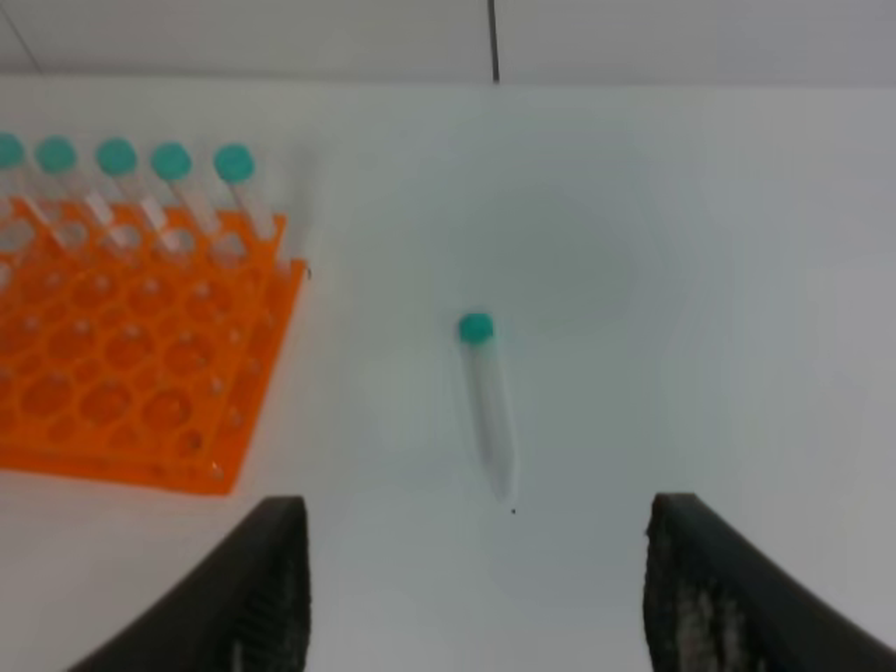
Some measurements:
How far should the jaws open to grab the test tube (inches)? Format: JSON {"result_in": 0.9}
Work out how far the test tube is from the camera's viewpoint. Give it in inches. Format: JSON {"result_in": 19.5}
